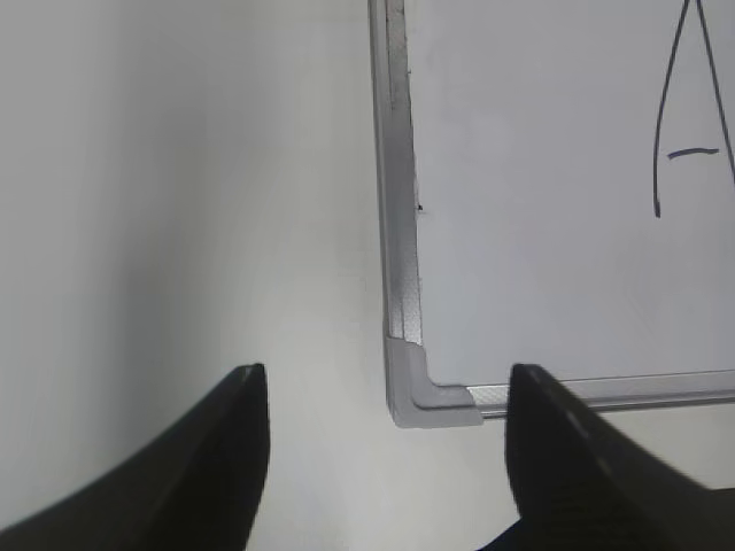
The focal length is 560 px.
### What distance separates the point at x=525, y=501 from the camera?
It's about 10.9 centimetres away.

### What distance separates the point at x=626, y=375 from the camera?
It's about 32.3 centimetres away.

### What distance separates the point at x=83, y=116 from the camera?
It's about 31.1 centimetres away.

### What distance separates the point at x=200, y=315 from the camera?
It's about 30.8 centimetres away.

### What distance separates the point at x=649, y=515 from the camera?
It's about 6.8 centimetres away.

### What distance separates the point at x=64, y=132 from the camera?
It's about 30.9 centimetres away.

